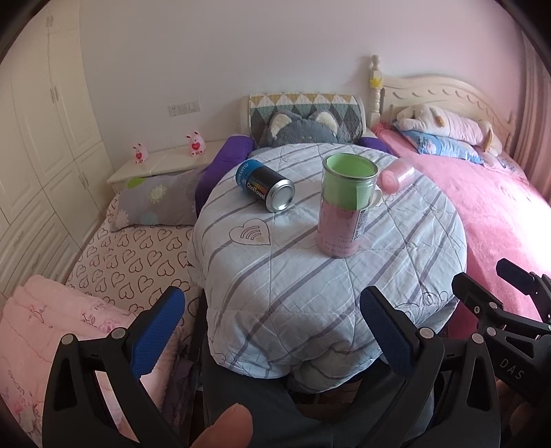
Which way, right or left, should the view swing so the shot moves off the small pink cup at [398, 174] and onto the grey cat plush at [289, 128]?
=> left
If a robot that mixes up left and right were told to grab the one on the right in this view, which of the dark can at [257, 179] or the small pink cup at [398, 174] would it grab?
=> the dark can
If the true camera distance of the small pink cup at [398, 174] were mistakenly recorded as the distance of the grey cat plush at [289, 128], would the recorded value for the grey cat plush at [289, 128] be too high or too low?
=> too low
